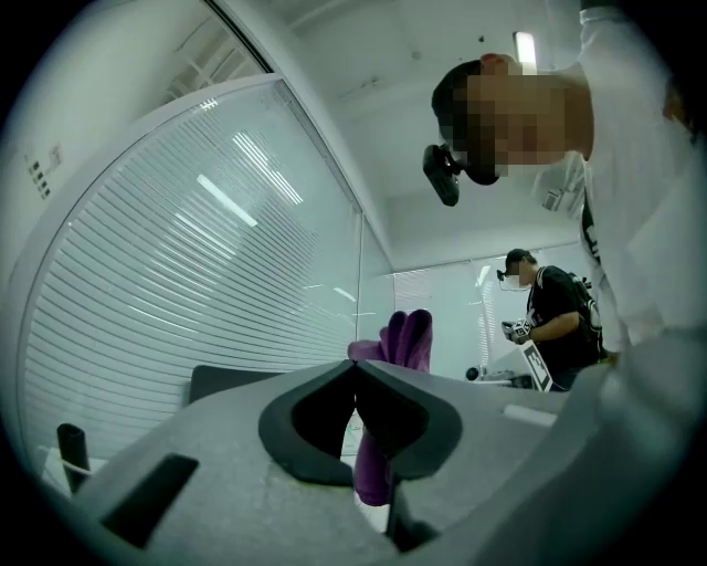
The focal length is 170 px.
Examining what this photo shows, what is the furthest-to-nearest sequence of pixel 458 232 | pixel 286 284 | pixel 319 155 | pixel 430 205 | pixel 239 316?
pixel 430 205 > pixel 458 232 > pixel 319 155 > pixel 286 284 > pixel 239 316

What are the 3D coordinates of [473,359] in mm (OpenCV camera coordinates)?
(1442, 947, 1659)

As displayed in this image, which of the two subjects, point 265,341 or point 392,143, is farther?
point 392,143

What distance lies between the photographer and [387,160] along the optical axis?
2208 millimetres

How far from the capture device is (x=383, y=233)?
2256mm

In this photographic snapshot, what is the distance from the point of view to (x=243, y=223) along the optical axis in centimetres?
47.1

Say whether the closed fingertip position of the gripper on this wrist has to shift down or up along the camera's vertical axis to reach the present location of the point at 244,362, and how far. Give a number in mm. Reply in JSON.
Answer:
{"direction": "down", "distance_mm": 182}

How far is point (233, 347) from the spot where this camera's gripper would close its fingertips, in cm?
46.3

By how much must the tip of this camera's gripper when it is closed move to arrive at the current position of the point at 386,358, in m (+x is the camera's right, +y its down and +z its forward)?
(0.018, 0.009, 0.016)

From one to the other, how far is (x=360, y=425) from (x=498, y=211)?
3294 mm

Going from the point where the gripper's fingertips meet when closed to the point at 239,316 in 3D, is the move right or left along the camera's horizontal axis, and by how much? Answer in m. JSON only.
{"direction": "left", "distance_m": 0.343}

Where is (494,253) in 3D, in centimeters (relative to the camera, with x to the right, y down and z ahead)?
(200.5, -40.2, 195.9)

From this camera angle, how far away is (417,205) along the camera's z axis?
2746 millimetres

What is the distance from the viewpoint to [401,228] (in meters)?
2.71

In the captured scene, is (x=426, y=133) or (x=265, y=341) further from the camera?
(x=426, y=133)

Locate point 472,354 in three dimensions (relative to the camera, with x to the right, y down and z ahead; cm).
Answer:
(143.8, 88.6, 169.0)

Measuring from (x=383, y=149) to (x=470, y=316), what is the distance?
8.571ft

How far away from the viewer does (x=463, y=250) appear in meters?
2.17

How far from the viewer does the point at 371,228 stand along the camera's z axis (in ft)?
5.97

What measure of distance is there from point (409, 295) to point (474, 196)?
7.041 feet

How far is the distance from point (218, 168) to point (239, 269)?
1.096 feet

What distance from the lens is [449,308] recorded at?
2020 mm

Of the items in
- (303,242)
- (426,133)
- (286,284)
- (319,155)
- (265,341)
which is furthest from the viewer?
(426,133)

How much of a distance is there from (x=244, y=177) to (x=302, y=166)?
0.46m

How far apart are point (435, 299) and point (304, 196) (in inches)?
80.58

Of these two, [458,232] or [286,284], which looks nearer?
[286,284]

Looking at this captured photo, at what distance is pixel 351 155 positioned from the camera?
4.977 ft
